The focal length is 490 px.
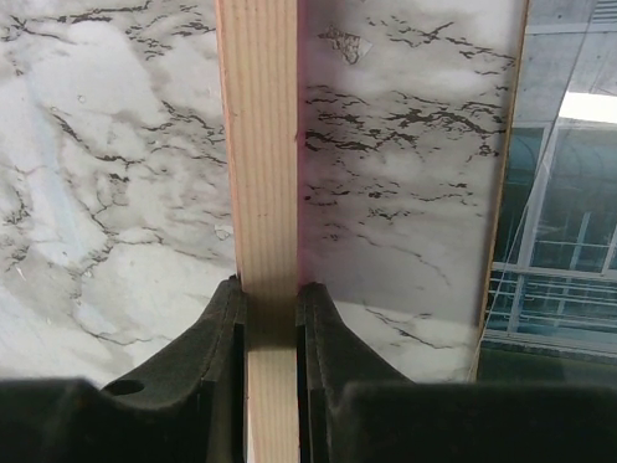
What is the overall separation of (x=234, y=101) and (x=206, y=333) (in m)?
0.051

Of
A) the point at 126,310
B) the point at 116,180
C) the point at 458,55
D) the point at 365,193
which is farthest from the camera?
the point at 126,310

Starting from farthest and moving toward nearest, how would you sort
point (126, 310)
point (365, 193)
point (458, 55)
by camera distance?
point (126, 310), point (365, 193), point (458, 55)

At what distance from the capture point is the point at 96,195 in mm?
160

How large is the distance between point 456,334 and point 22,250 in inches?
6.42

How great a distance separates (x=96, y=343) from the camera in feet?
0.679

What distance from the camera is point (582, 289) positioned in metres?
0.122

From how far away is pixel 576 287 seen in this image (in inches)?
4.83

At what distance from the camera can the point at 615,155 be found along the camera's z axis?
4.08 inches

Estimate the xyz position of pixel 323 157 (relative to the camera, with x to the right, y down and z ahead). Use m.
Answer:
(0.004, -0.020, 0.128)

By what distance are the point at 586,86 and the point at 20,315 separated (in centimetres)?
22.8

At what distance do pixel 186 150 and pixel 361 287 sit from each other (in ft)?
0.215

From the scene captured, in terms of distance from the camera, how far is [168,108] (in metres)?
0.134

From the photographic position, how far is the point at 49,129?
15.0 centimetres

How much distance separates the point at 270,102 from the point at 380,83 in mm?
26

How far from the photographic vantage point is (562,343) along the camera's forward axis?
13.3cm

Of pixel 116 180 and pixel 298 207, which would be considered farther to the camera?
pixel 116 180

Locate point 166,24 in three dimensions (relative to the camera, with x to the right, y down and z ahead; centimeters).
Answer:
(-3.5, -5.2, 12.0)

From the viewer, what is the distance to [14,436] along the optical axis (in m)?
0.031

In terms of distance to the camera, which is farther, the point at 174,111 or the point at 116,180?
the point at 116,180

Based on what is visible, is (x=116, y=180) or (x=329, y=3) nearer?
(x=329, y=3)

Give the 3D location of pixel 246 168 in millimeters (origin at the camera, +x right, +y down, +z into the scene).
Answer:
(-15, -15, 116)

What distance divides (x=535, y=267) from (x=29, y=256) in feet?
0.587
